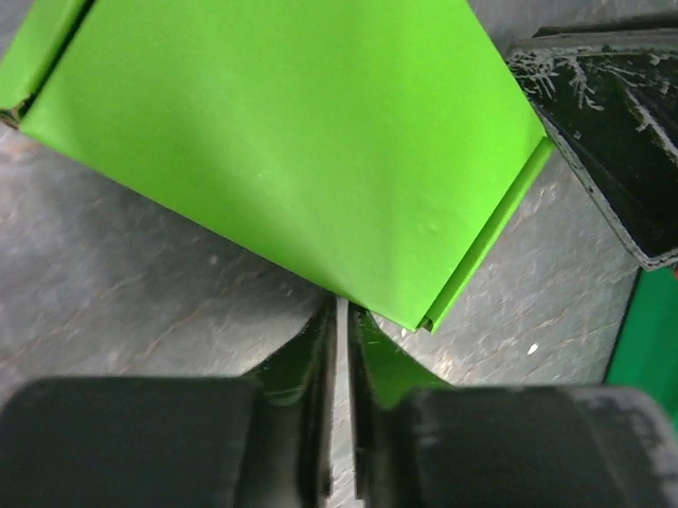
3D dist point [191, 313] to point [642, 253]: 14 cm
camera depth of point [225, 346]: 14 cm
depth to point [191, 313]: 13 cm
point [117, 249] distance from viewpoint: 11 cm
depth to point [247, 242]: 10 cm
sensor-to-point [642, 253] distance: 12 cm
